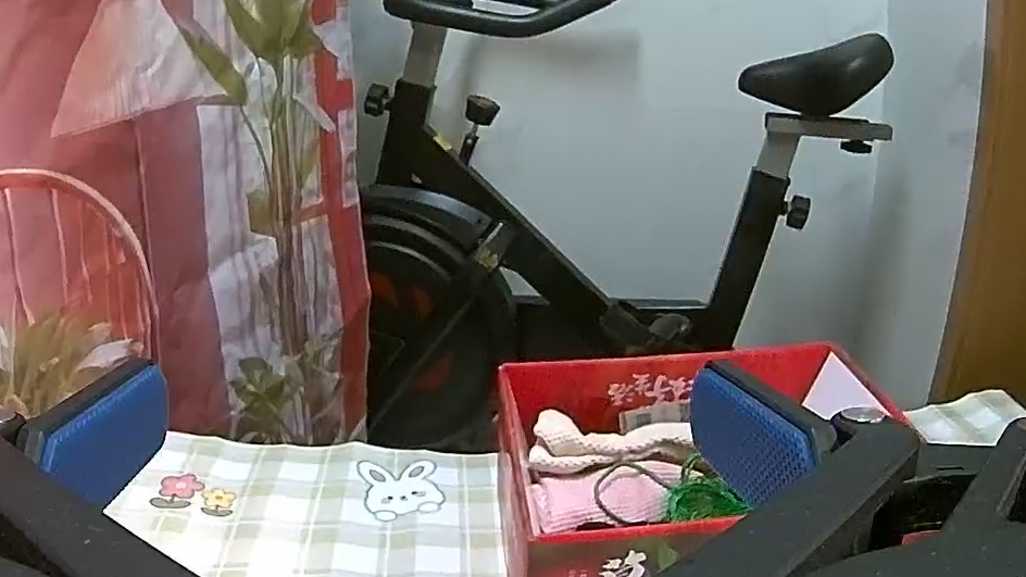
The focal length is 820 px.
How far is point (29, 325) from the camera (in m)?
0.628
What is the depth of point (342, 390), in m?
1.236
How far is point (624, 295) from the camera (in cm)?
156.4
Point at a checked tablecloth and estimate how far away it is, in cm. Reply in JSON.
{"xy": [332, 528], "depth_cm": 64.2}
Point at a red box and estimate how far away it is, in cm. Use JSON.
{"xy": [554, 566], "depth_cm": 44.9}
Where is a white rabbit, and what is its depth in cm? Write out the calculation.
Position in the image: (388, 490)
Edge pixels: (365, 493), (433, 481)
Apparent span = √((433 - 365)² + (493 - 481)²) = 69 px
Physical span ≈ 6.2 cm
Distance from the camera = focal length × physical span / apparent span = 820 × 6.2 / 69 = 73.7 cm
